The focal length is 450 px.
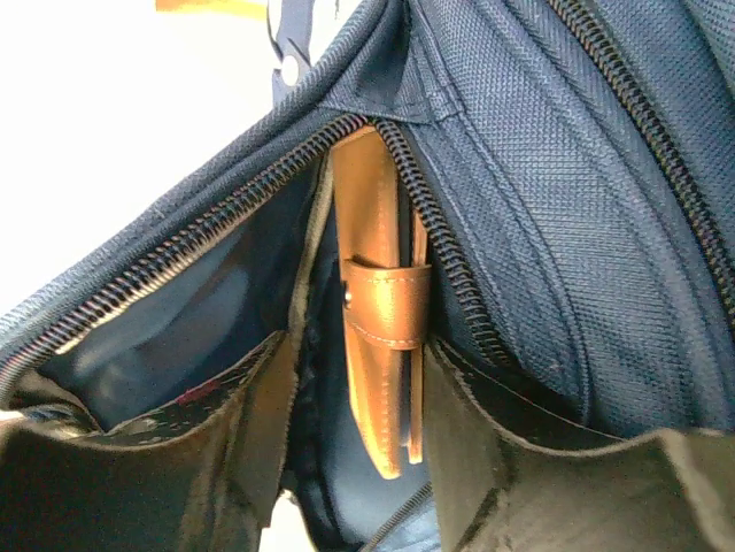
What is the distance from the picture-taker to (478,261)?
98 mm

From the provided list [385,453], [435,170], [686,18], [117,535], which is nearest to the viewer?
[117,535]

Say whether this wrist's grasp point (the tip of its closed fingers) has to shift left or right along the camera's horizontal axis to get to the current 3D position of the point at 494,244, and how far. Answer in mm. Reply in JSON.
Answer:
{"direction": "right", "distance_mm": 30}

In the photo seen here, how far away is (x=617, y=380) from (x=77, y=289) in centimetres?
10.6

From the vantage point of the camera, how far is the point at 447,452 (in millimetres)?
100

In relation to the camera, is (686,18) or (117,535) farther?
(686,18)

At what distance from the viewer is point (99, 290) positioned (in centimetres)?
8.8

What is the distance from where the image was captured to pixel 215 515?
69mm

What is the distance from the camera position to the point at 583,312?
0.086m

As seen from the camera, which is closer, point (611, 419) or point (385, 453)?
point (611, 419)

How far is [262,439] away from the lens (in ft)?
0.329

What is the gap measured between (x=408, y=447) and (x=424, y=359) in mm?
30

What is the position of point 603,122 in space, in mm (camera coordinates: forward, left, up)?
(83, -44, 29)

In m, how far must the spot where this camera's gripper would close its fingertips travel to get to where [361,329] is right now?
0.025

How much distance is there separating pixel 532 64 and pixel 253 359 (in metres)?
0.092

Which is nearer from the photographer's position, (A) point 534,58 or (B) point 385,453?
(A) point 534,58

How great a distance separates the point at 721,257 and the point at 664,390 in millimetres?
27

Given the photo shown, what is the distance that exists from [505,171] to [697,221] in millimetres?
35

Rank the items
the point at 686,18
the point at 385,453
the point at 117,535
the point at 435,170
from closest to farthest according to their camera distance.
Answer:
1. the point at 117,535
2. the point at 686,18
3. the point at 435,170
4. the point at 385,453

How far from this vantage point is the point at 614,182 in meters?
0.081

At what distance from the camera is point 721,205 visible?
78 mm

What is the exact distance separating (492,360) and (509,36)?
0.228ft

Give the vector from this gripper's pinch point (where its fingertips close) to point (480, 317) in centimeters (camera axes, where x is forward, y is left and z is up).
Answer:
(-4.8, -2.9, 1.2)

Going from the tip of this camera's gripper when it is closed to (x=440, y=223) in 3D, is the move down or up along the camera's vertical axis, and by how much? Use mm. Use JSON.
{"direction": "up", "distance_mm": 33}

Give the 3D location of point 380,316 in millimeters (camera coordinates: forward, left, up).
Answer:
(119, -3, -10)

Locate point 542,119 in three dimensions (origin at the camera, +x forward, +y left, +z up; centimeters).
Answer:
(8.5, -3.3, 3.1)

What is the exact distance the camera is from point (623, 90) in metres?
0.081
